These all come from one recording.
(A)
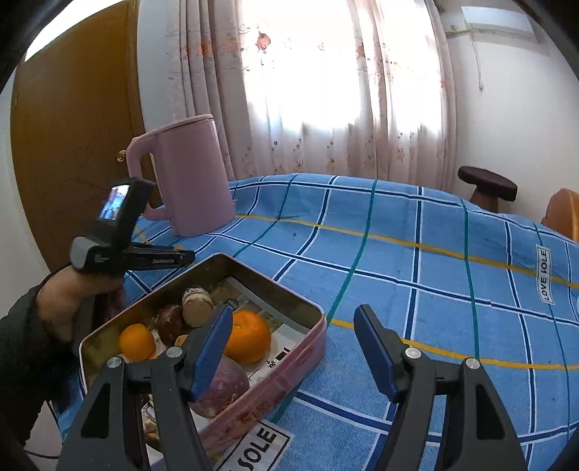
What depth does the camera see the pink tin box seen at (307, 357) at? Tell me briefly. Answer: Around 14.6 centimeters.
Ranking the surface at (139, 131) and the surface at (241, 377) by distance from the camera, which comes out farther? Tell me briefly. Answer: I think the surface at (139, 131).
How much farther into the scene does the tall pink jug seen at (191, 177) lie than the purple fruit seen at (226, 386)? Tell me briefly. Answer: Roughly 23.2 centimeters farther from the camera.
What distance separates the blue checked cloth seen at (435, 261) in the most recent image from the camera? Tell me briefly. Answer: 24.9 centimeters from the camera.
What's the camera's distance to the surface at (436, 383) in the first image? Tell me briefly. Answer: Its depth is about 5.6 centimeters.
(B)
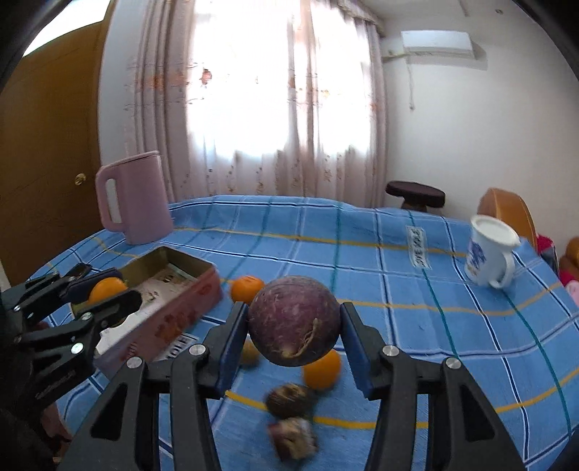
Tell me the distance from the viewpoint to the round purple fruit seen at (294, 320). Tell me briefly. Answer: 9.3 centimeters or so.
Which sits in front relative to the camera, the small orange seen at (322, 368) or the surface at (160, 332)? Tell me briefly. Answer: The closer one is the small orange seen at (322, 368).
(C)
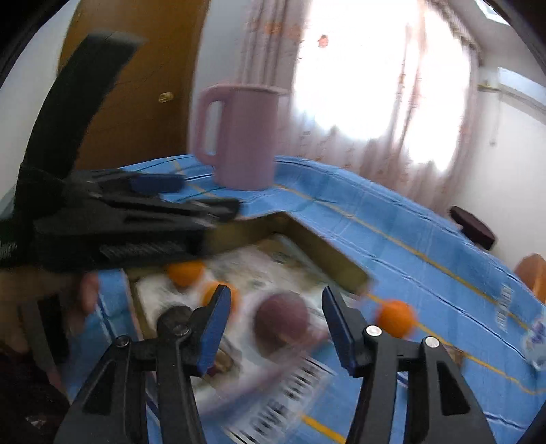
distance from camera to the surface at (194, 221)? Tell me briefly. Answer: About 8.7 centimeters.
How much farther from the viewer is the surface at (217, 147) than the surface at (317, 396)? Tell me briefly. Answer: 26.4 centimeters, approximately.
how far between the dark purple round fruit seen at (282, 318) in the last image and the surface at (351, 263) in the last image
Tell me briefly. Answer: About 10.4 centimeters, straight-line.
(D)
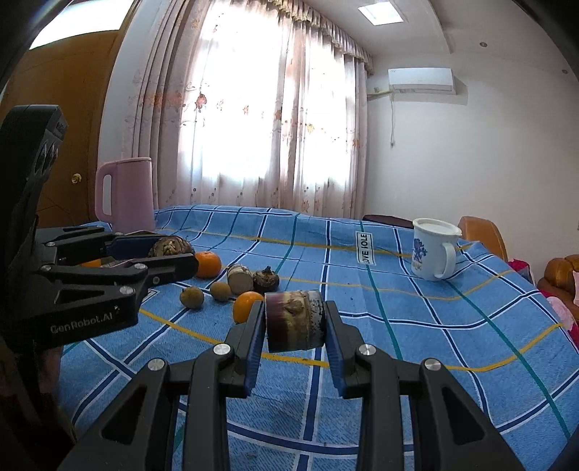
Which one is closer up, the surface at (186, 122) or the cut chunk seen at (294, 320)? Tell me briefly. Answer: The cut chunk seen at (294, 320), by the look of it.
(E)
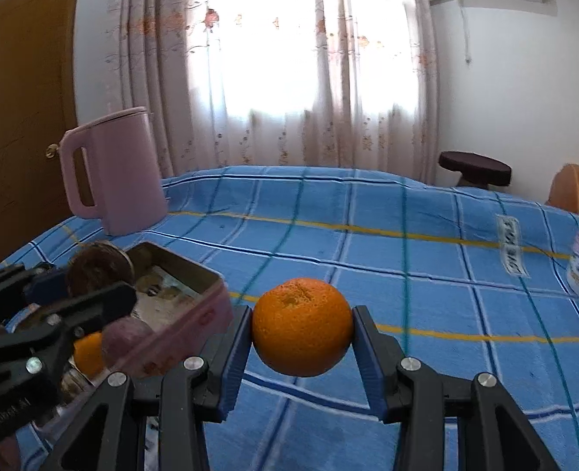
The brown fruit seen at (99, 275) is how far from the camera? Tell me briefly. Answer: 10.7 centimeters or so.
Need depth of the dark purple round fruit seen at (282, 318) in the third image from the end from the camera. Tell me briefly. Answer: Close to 13.7 centimeters.
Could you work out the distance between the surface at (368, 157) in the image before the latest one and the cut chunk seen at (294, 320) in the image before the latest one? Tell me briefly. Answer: Approximately 276.5 centimeters.
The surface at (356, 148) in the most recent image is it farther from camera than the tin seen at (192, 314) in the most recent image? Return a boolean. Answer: True
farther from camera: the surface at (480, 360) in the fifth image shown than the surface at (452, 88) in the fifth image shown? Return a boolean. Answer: False
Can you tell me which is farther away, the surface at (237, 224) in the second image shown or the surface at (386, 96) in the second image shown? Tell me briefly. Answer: The surface at (386, 96) in the second image shown, I'd say.
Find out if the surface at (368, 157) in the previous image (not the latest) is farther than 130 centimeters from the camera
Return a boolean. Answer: True
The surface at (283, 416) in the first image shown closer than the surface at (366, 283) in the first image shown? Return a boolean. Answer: True
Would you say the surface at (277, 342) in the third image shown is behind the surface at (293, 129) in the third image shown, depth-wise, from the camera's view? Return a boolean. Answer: False
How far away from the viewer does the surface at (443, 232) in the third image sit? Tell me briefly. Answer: Looks like 30.0 centimeters.
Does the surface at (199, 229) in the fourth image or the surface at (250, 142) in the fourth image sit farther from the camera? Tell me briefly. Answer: The more distant is the surface at (250, 142) in the fourth image.
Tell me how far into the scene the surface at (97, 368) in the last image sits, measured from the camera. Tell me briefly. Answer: Roughly 16.2 centimeters from the viewpoint.
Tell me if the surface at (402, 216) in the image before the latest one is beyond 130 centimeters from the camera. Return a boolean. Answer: True
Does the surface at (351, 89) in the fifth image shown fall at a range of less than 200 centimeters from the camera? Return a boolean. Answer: True
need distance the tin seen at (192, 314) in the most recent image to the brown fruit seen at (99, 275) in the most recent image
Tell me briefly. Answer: Looks like 8.5 centimeters.
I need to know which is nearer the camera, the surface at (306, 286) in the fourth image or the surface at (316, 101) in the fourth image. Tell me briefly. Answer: The surface at (306, 286) in the fourth image is closer.
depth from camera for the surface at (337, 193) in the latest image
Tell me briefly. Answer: It's 38.1 centimeters away.
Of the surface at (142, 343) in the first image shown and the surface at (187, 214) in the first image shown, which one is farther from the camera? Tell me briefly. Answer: The farther one is the surface at (187, 214) in the first image shown.
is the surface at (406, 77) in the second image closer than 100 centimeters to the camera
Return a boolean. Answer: False
